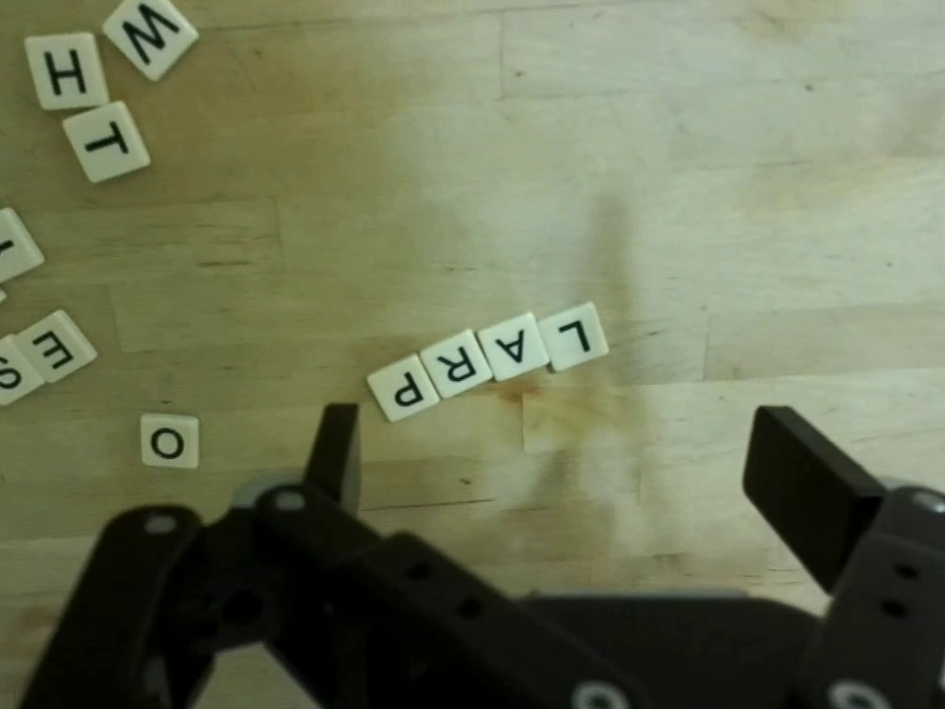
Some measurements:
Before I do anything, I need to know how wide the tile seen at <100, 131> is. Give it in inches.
0.8

